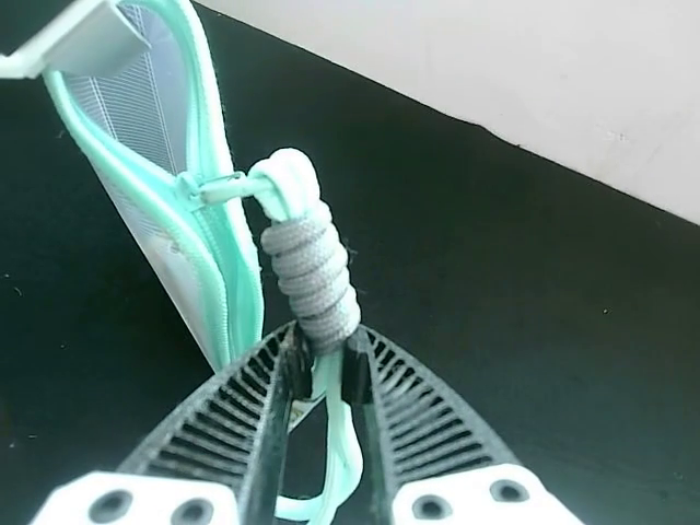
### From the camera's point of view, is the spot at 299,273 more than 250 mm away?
no

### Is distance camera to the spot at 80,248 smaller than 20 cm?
no

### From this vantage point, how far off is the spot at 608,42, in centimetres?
around 40.2 cm

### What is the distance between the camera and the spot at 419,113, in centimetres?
around 50.0 cm

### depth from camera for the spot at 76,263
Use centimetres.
around 32.7 cm

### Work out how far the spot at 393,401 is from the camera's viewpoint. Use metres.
around 0.103 m

